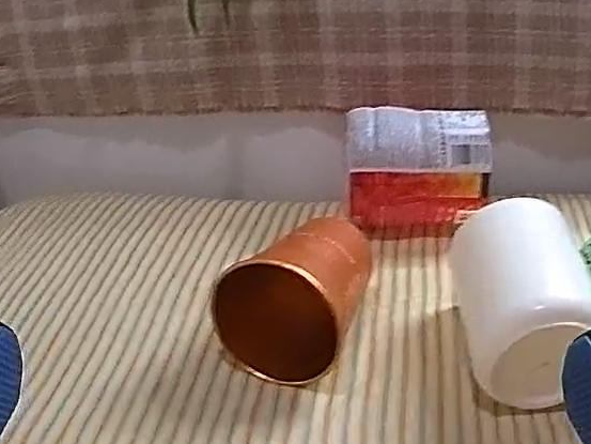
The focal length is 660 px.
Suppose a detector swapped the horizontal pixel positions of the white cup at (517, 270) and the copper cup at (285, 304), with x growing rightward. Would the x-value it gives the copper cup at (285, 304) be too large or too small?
too large
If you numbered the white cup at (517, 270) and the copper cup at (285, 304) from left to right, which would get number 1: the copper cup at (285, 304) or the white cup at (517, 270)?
the copper cup
